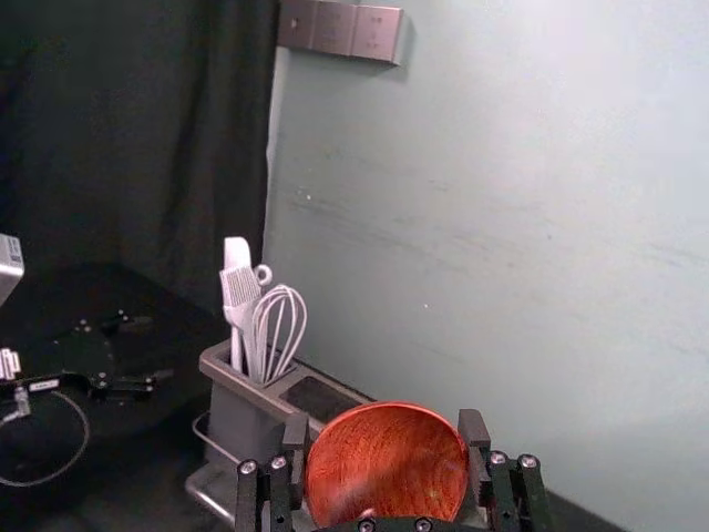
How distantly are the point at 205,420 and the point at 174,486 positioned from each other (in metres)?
0.08

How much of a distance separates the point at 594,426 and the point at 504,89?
2.029 feet

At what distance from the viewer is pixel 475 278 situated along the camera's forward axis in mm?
831

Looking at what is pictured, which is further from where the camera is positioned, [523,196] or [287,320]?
[287,320]

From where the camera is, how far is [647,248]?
68.2 centimetres

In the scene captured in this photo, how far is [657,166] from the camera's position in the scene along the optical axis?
0.65 m

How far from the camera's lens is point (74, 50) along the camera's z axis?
70.2 centimetres

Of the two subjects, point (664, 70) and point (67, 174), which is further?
point (67, 174)

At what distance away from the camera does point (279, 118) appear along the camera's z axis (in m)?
0.96

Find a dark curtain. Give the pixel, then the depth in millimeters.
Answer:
(134, 133), 814 millimeters

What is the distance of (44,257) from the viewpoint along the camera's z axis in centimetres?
79.9

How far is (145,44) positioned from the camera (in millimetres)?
762

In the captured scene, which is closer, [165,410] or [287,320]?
[165,410]

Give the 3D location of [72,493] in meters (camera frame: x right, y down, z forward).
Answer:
(-0.268, 0.216, 0.412)

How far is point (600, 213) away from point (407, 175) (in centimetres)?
34.3

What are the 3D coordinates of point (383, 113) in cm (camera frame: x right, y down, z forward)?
(5.8, -29.7, 84.3)

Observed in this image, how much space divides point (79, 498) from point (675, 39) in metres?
0.92

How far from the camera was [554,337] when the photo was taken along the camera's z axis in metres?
0.79
